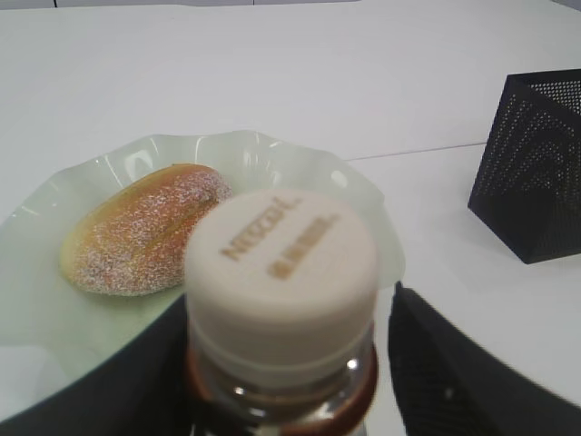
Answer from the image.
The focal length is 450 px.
The point at (108, 328) closer than 0.2 metres to the lens?
Answer:
No.
The point at (121, 299) — depth (m)?
Answer:
The z-distance from the camera to the point at (121, 299) is 0.265 metres.
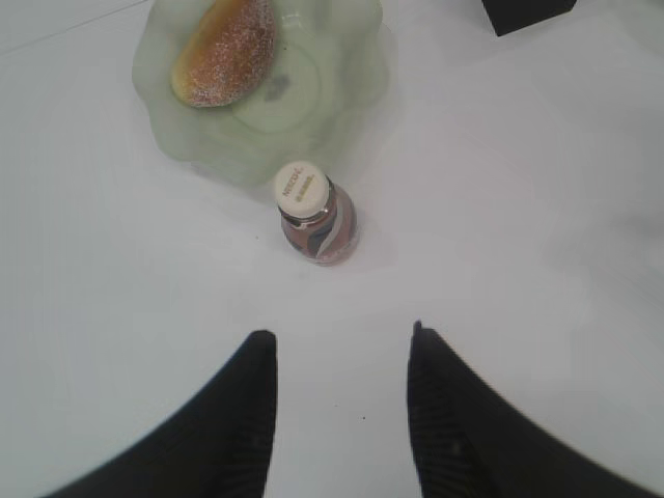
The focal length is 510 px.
The point at (283, 344) closer than 0.3 metres to the lens?
Answer:
No.
The point at (143, 317) — depth (m)?
Answer:
The z-distance from the camera to the point at (143, 317) is 0.458 metres.
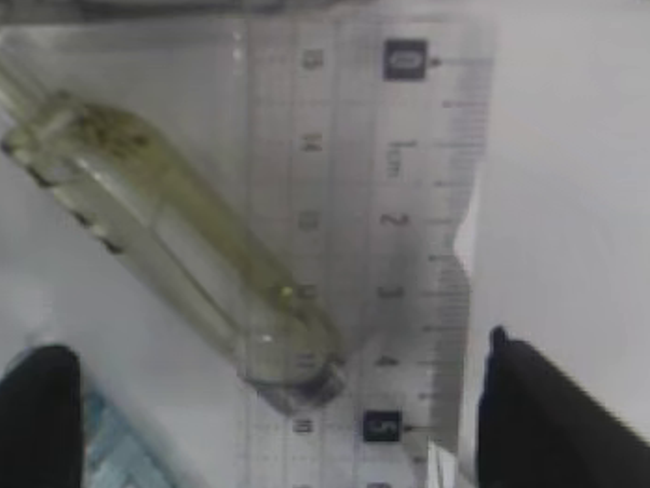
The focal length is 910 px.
The point at (267, 43) closer than 0.07 metres to the lens?
Answer:
No.
The point at (120, 451) — depth (m)?
Answer:
The z-distance from the camera to the point at (120, 451) is 0.133 metres.
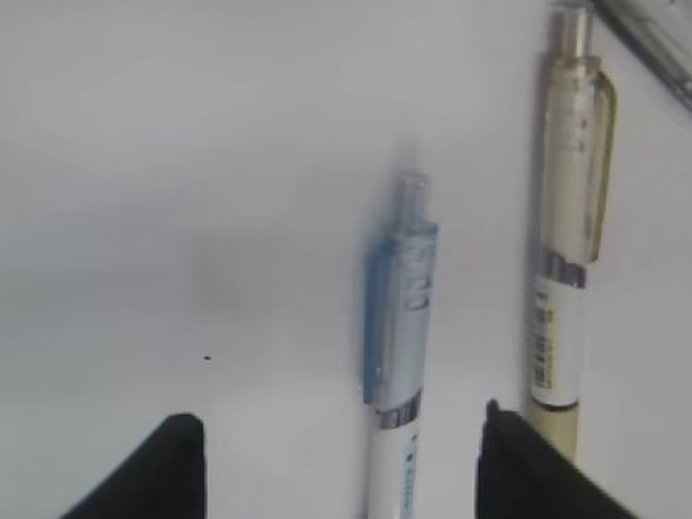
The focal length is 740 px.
The point at (388, 224) closer than 0.1 metres to the lens?
Answer:
No.
The point at (365, 59) — depth (m)?
Answer:
The z-distance from the camera to the point at (365, 59) is 0.161 metres.
